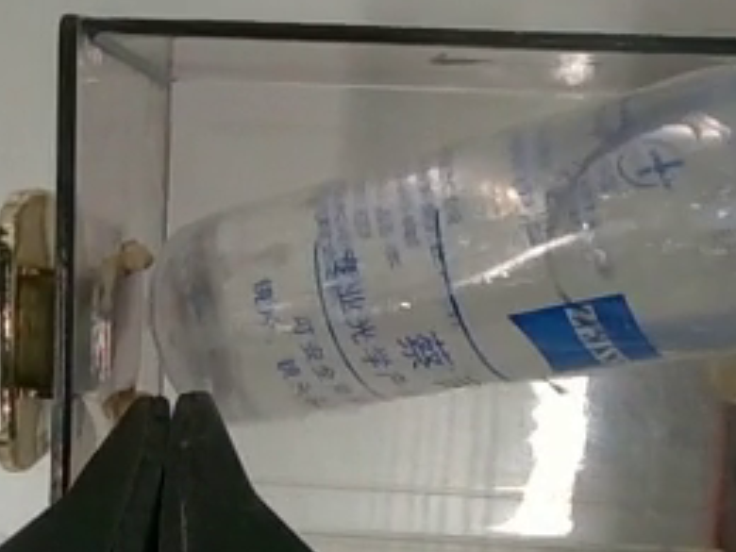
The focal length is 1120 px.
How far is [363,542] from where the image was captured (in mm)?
264

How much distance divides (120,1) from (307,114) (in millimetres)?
51

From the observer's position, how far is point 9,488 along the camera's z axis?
264 mm

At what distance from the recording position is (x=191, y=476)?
0.362ft

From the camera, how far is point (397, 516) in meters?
0.27

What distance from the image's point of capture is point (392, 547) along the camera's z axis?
10.34 inches

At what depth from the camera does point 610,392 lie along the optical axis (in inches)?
10.41

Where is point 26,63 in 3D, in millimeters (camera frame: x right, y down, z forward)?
(-80, -50, 255)

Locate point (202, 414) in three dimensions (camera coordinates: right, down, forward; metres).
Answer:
(-0.020, 0.017, 0.134)

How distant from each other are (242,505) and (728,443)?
0.19m

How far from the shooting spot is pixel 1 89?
25.5cm

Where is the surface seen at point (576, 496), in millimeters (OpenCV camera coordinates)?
(47, 51, 267)

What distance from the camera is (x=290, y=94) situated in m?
0.26

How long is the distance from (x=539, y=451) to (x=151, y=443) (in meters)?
0.16

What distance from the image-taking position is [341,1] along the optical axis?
0.844 ft
